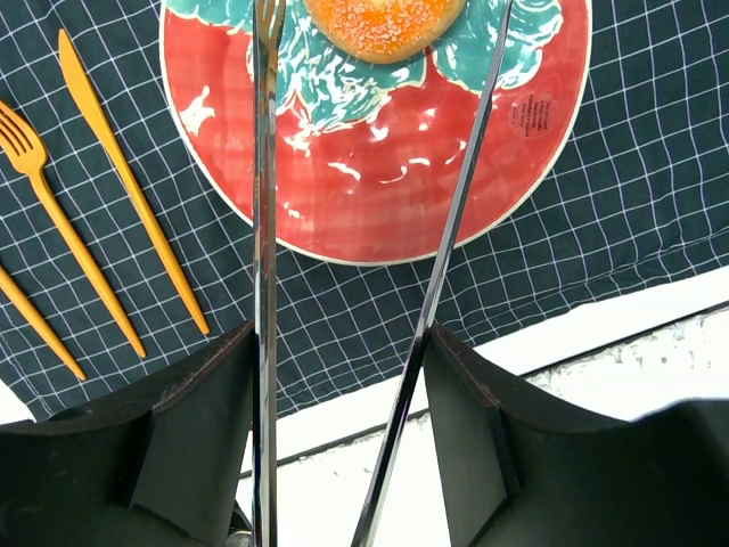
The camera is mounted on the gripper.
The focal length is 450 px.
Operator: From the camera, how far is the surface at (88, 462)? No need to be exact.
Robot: It's roughly 57 millimeters from the lens.
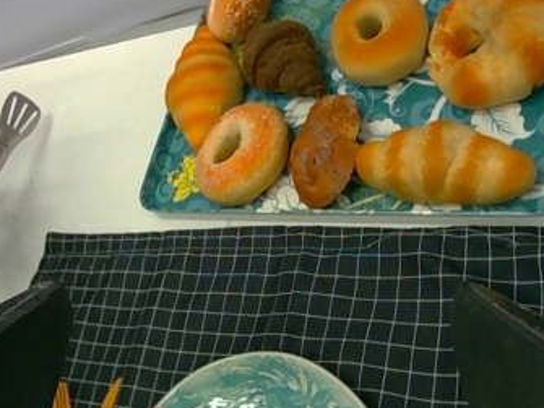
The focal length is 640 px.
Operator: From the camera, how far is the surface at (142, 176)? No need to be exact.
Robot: It's roughly 645 millimeters from the lens.
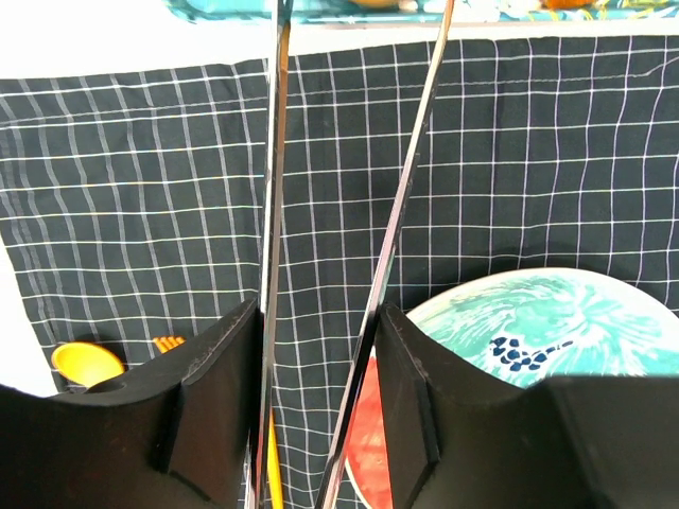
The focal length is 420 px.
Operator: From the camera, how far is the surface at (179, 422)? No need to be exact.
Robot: It's roughly 72 millimeters from the lens.
